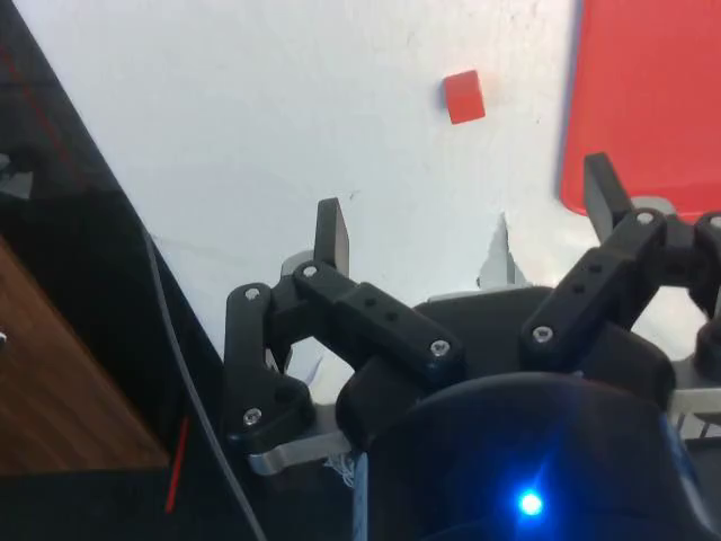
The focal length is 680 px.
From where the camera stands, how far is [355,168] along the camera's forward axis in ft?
2.18

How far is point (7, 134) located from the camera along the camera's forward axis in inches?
65.07

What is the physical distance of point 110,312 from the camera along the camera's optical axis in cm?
178.5

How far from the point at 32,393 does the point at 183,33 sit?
736 millimetres

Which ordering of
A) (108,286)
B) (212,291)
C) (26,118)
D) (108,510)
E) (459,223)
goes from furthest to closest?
(108,286), (26,118), (108,510), (212,291), (459,223)

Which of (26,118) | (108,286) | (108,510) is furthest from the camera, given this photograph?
(108,286)

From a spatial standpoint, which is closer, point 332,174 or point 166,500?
point 332,174

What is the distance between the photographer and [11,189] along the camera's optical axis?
70.11 inches

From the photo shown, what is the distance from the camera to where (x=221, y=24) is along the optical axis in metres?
0.56

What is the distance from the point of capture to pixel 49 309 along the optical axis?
915 millimetres

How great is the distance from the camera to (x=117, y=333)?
1.78 meters

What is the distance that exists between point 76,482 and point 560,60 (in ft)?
3.90

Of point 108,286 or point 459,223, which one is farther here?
point 108,286

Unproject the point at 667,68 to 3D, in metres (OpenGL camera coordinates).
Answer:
(0.254, 0.179, -0.576)

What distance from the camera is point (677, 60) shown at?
0.57m

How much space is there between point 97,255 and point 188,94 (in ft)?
4.39

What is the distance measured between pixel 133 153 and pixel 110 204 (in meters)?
1.23

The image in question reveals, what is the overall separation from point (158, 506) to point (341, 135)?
954mm

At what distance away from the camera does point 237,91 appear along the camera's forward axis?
1.975 ft

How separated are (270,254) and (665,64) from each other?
425 millimetres

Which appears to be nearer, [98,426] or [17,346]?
[17,346]

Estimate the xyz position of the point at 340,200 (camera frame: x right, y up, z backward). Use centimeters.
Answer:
(-2.2, 8.4, -69.6)

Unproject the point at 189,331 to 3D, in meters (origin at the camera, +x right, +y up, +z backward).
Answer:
(-0.398, -0.113, -1.579)
